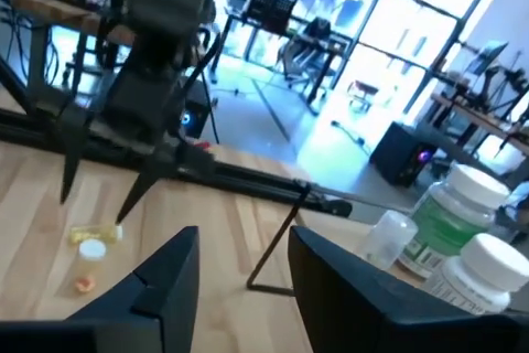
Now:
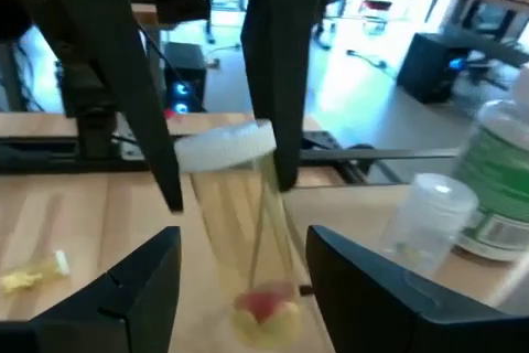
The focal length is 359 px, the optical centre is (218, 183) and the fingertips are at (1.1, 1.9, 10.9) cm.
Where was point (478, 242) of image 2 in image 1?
[416, 263]
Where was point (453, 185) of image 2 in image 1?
[408, 223]
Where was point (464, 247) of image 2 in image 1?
[406, 265]
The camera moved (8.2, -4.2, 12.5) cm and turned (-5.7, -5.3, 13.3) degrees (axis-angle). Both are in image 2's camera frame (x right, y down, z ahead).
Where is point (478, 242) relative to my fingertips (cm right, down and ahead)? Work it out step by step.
Same point in image 1: (416, 263)
Lens distortion: small
Corrected for the turn = (416, 263) rotated by (5.7, 5.3, -13.3) degrees = (469, 177)
Shift in y = 177 - 242 = -65 px
Pixels from centre = 177 - 183 = -6 px
Depth = (focal length × move down - pixels from centre × move ahead) / shift = (359 × (-4.2) - (-6) × 12.5) / (-65) = (-1507.8 - (-75)) / (-65) = -1432.8 / (-65) = 22.0 cm
Right of the camera ≈ 16.3 cm
Down from the camera ≈ 3.7 cm
Offset = (right, down, depth) - fingertips = (16.3, 3.7, 22.0) - (1.1, 1.9, 10.9) = (15.2, 1.8, 11.1) cm
Would closing now pinch that exact spot? no
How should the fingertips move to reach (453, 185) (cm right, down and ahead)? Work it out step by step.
Same point in image 1: (408, 223)
Lens distortion: small
Corrected for the turn = (408, 223) rotated by (5.7, 5.3, -13.3) degrees = (453, 137)
Shift in y = 137 - 185 = -48 px
Pixels from centre = 137 - 183 = -46 px
Depth = (focal length × move down - pixels from centre × move ahead) / shift = (359 × (-4.2) - (-46) × 12.5) / (-48) = (-1507.8 - (-575)) / (-48) = -932.8 / (-48) = 19.4 cm
Right of the camera ≈ 12.9 cm
Down from the camera ≈ 0.2 cm
Offset = (right, down, depth) - fingertips = (12.9, 0.2, 19.4) - (1.1, 1.9, 10.9) = (11.8, -1.7, 8.5) cm
Would closing now pinch that exact spot? no
